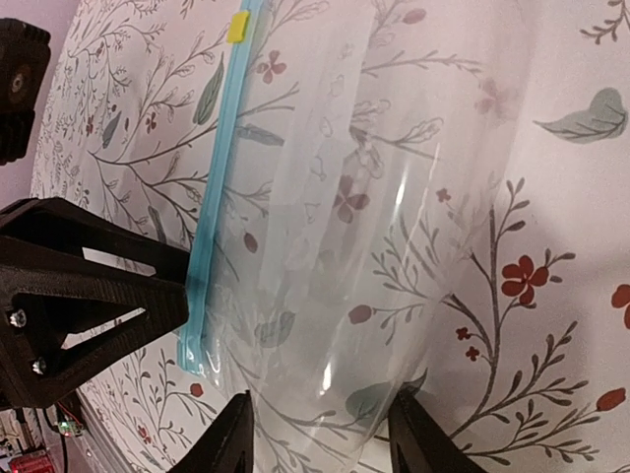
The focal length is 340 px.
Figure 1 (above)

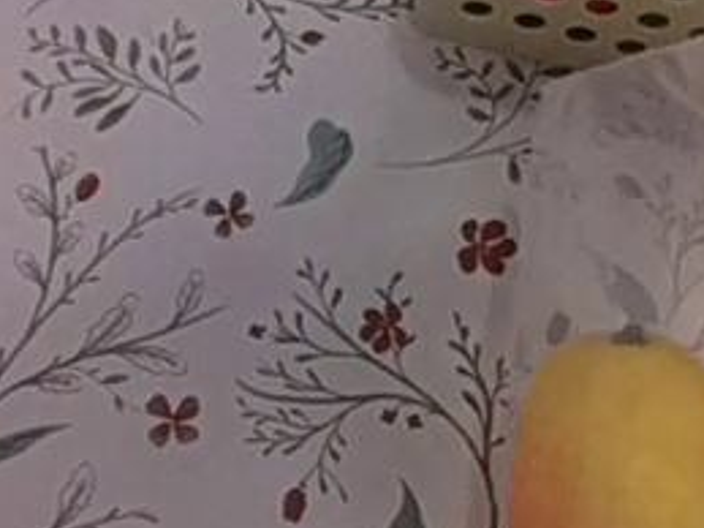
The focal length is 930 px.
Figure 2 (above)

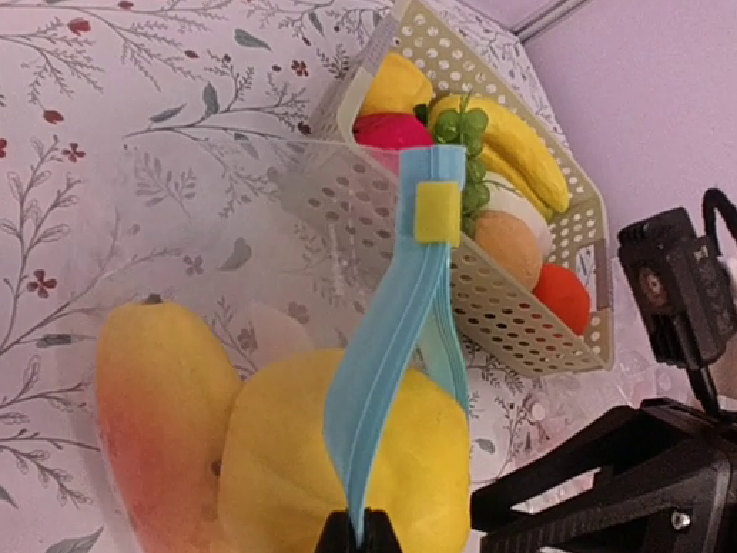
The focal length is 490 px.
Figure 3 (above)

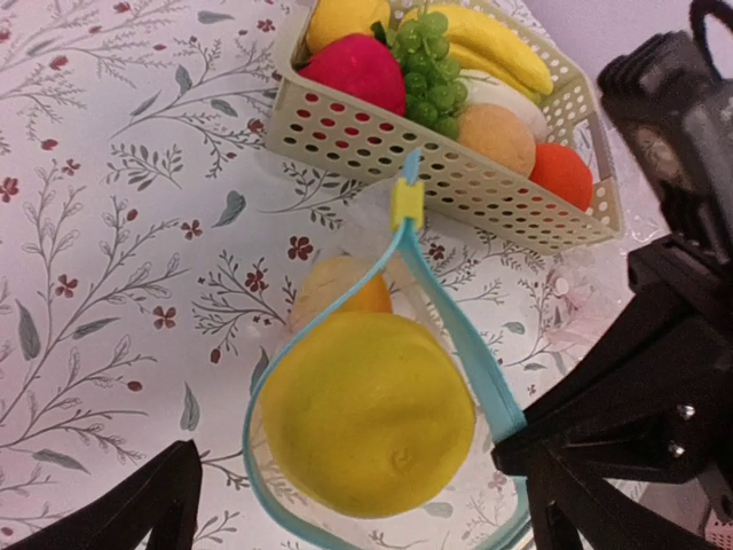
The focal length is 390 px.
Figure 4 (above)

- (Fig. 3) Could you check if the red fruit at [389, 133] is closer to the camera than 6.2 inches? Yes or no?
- no
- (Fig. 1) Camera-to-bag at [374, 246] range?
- approximately 3.9 inches
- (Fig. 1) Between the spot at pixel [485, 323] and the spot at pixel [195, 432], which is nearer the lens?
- the spot at pixel [485, 323]
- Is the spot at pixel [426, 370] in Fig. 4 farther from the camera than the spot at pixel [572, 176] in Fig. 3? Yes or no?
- no
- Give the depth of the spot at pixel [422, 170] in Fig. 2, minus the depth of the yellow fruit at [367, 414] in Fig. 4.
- 5.6 inches
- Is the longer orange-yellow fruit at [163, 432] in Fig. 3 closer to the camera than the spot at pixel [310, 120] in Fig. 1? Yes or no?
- no
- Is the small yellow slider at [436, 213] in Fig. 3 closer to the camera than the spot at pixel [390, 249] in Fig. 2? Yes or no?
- yes
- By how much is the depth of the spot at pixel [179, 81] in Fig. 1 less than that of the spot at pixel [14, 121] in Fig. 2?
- 3.5 inches
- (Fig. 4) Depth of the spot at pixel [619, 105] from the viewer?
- approximately 3.0 inches
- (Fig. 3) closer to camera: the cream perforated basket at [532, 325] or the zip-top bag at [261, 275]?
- the zip-top bag
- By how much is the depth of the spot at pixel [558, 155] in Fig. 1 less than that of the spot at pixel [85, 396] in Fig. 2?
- 5.9 inches
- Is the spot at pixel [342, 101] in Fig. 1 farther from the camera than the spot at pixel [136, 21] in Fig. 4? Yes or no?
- no
